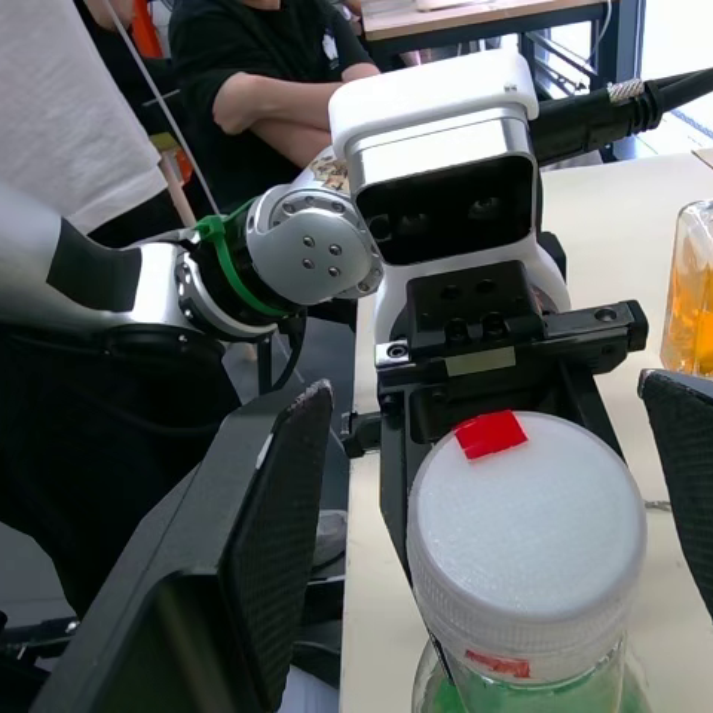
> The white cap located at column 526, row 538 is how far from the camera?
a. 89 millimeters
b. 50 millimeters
a
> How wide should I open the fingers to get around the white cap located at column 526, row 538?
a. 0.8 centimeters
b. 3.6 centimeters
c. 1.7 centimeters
b
